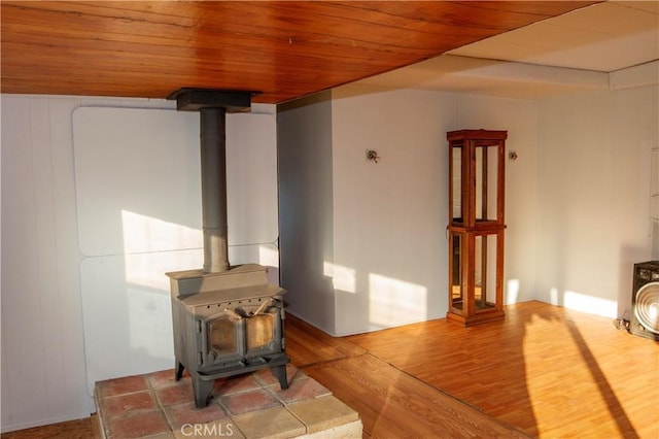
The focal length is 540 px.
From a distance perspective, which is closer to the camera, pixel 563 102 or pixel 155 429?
pixel 155 429

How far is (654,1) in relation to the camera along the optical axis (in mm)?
3098

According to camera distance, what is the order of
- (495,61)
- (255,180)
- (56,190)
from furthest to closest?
(495,61) → (255,180) → (56,190)

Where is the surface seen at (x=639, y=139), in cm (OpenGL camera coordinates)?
(292, 75, -509)

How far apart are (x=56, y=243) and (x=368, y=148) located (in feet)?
8.95

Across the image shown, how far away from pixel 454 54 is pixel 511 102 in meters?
1.82

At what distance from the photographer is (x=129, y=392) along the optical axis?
10.4 ft

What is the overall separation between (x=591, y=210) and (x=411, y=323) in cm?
220

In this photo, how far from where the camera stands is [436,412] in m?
3.25

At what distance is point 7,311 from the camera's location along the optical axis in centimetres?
314

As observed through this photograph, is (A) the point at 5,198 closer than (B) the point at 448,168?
Yes

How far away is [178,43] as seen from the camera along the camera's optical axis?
206 cm

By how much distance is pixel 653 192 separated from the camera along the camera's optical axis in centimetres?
500

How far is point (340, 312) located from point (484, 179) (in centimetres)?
198

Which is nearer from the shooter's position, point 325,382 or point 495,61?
point 325,382

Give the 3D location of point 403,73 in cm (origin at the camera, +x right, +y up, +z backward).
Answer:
(58, 114, -425)

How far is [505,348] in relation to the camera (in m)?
4.48

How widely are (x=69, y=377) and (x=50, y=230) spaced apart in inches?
35.8

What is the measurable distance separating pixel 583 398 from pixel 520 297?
8.91 feet

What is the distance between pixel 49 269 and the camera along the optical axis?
3.24 m

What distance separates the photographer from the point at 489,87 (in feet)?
16.6

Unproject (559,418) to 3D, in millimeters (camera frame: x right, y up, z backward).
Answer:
(1356, -1174, -3188)

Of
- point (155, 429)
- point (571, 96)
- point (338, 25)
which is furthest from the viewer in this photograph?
point (571, 96)
